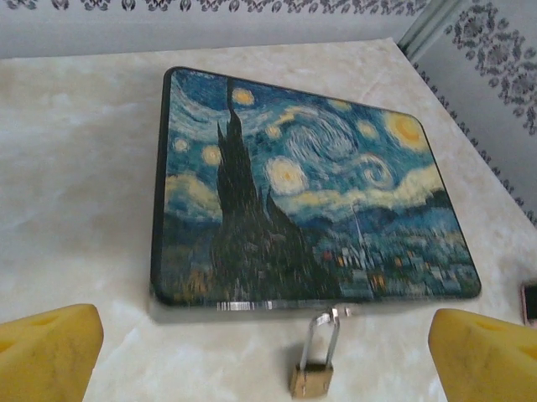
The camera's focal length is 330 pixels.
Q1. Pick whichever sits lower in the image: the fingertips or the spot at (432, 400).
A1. the spot at (432, 400)

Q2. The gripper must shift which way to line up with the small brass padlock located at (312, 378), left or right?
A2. right

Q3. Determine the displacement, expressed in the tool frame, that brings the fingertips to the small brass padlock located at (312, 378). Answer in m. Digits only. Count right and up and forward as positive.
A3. 0.035, -0.148, 0.091

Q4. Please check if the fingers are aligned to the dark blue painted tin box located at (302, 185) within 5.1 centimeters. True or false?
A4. true

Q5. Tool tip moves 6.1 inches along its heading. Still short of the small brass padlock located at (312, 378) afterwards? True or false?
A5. false

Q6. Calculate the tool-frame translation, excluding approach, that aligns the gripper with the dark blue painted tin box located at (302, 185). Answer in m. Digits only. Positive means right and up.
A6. 0.026, -0.020

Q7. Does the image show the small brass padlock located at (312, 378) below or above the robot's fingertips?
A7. below

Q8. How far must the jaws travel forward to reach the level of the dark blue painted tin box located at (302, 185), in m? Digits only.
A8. 0.149

